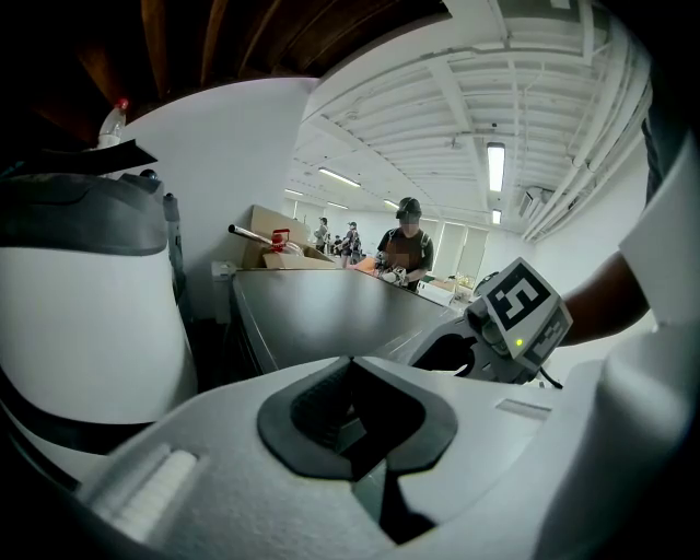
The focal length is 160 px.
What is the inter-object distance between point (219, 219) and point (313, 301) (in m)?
1.26

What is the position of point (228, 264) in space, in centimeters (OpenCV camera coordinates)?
(-86.6, -8.2, 103.2)

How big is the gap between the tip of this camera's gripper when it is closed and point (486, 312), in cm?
14.5

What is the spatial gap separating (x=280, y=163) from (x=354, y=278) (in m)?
1.32

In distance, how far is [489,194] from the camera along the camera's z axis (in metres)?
2.53

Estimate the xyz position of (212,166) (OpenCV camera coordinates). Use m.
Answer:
(-1.005, -0.805, 0.879)

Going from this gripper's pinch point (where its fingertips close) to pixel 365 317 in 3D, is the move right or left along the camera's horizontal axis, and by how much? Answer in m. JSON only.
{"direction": "right", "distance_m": 0.031}

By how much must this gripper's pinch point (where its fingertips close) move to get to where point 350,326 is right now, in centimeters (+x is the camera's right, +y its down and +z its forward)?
(-0.5, 4.8, 21.0)

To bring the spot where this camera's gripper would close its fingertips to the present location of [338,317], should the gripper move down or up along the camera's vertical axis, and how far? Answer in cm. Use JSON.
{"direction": "down", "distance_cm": 3.7}

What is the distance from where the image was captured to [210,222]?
3.376ft

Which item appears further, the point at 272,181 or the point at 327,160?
the point at 327,160

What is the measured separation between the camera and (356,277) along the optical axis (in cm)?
71.2

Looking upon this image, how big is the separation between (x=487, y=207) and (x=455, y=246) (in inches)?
62.78

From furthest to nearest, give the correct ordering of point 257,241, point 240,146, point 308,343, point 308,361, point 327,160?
point 327,160 > point 240,146 > point 257,241 > point 308,343 > point 308,361

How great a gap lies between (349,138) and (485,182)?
2350 millimetres

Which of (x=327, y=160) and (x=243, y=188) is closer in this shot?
(x=243, y=188)

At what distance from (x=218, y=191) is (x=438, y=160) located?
3.09m

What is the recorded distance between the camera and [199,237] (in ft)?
3.29

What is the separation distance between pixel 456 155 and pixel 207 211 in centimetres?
318.3

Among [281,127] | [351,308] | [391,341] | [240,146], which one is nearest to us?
[391,341]

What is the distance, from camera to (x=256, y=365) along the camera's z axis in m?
0.20

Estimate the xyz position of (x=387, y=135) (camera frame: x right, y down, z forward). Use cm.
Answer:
(57.7, -208.8, 198.3)

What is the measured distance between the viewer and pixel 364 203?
491.7 centimetres

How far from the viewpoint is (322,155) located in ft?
10.17

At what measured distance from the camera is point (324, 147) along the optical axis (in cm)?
269.8

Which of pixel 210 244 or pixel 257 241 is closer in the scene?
pixel 257 241

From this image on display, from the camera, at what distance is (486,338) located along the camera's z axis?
5.50 inches
